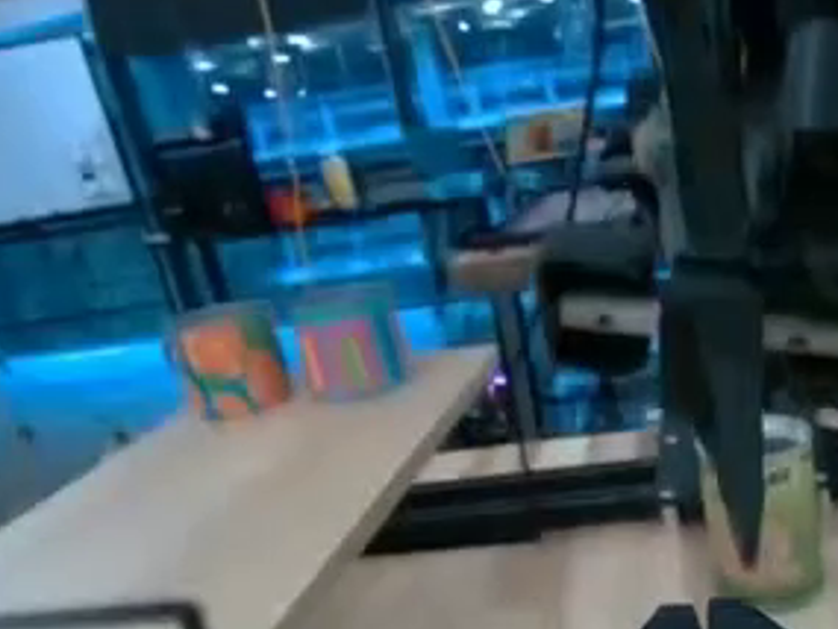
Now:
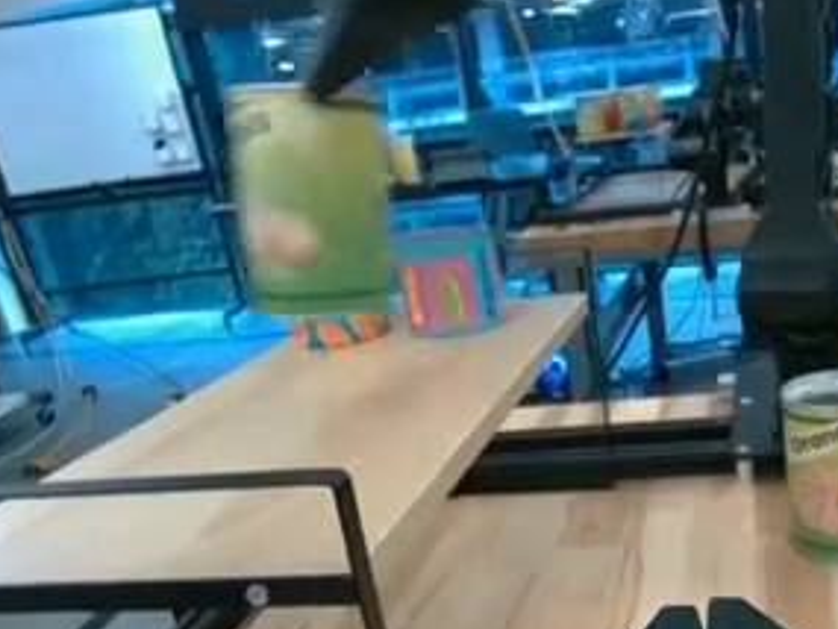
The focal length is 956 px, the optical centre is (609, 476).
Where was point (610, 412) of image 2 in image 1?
[533, 457]
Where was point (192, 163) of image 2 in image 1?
[122, 195]
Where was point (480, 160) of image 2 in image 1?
[416, 180]
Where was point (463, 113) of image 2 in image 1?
[398, 132]
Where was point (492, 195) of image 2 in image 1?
[432, 214]
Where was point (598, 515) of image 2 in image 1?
[520, 571]
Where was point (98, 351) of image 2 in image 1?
[33, 391]
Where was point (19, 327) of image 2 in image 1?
out of view
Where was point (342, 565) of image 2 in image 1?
out of view
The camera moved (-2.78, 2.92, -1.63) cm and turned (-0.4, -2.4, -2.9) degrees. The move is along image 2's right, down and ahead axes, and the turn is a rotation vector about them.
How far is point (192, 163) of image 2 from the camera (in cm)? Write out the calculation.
Same point in image 1: (122, 195)
Lens distortion: small
Without the rotation = (122, 195) rotated by (0.4, 2.4, 2.9) degrees = (185, 170)
Parallax in x = 185 - 192 = -7 px, too small to triangulate
Depth by eye ≈ 384.5 cm
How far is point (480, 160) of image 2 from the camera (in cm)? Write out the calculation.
Same point in image 1: (416, 180)
Lens distortion: small
Without the rotation = (416, 180) rotated by (0.4, 2.4, 2.9) degrees = (472, 166)
Parallax in x = 472 - 480 = -8 px, too small to triangulate
Depth by eye ≈ 354.2 cm
